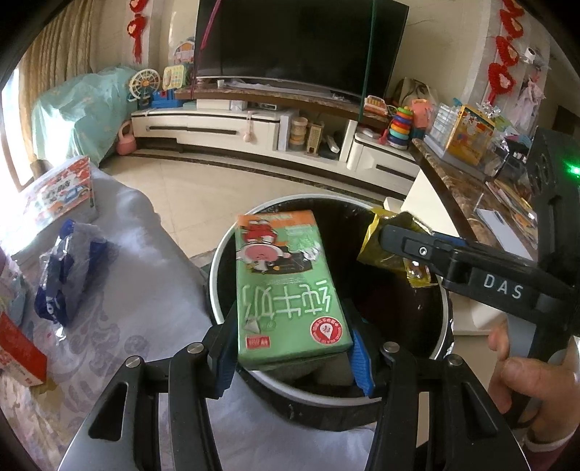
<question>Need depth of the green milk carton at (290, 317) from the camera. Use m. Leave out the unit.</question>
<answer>0.090</answer>
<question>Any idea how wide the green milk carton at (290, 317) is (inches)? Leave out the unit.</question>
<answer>1.7</answer>
